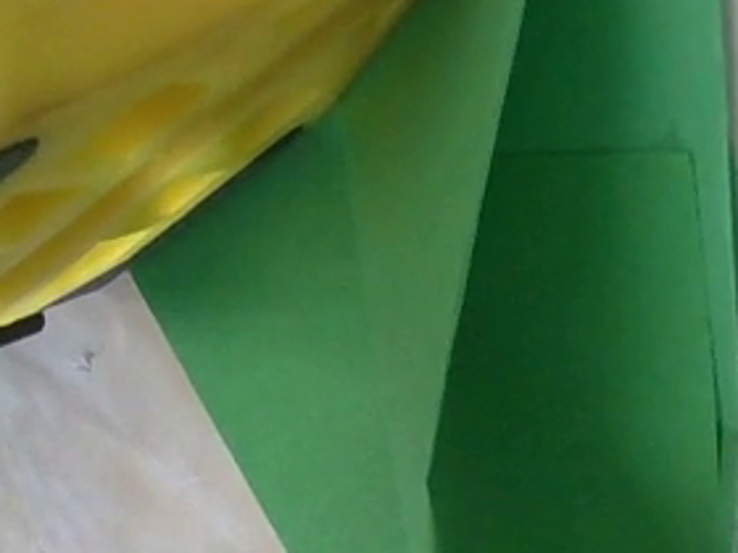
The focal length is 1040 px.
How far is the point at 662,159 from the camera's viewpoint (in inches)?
3.19

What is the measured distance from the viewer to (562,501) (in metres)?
0.10

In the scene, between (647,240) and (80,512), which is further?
(80,512)

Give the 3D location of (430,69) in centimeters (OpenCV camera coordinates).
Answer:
(0.6, -1.8, 9.2)

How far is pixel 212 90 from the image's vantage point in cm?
7.5

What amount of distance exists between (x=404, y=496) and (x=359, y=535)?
12 millimetres

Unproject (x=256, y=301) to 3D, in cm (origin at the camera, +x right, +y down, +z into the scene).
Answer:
(-1.3, 0.3, 12.4)

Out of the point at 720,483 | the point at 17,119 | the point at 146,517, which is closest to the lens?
the point at 17,119

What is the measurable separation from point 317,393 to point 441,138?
1.58 inches

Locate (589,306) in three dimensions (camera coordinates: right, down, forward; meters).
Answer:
(0.019, 0.003, 0.089)

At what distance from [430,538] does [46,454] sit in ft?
0.39

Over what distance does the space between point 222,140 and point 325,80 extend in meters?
0.01

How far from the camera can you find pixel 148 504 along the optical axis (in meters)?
0.17

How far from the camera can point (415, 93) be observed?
3.71 inches

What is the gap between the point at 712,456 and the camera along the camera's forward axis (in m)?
0.08

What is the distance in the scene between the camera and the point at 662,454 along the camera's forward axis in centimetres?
8.7

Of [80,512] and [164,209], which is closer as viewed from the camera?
[164,209]

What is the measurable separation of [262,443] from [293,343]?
0.056ft

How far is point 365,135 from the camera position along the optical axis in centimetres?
10.2

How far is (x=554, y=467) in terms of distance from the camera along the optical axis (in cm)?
9.5

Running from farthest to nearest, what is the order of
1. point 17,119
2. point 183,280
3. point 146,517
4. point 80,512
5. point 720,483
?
point 80,512 > point 146,517 > point 183,280 > point 720,483 > point 17,119
